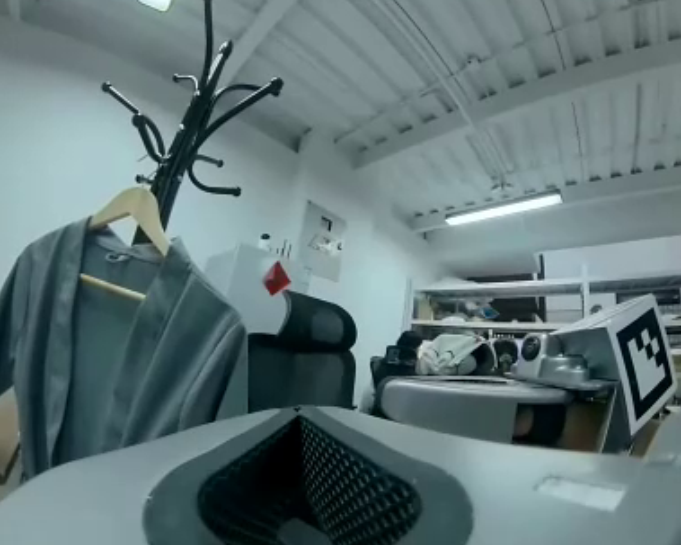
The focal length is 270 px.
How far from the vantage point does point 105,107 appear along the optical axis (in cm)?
117.5

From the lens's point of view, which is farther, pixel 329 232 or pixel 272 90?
pixel 329 232

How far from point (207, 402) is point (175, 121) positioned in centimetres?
204.6

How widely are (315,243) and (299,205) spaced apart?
32.7cm

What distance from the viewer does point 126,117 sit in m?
1.287

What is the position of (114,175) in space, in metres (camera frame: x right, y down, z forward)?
(-1.361, -0.604, 1.245)

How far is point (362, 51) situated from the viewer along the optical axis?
1.499m

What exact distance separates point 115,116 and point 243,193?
41.67 inches

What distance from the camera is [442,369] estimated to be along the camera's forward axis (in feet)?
4.378

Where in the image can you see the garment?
[115,360]

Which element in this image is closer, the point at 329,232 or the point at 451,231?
the point at 329,232

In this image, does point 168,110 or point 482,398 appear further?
point 168,110

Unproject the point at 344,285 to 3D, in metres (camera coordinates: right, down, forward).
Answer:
(0.033, 0.110, 2.370)

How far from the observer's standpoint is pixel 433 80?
5.477ft

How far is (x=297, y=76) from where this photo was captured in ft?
5.631

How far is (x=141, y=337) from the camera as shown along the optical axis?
25.9 cm

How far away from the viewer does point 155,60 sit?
140.0 centimetres

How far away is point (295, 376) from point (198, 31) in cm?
213.8
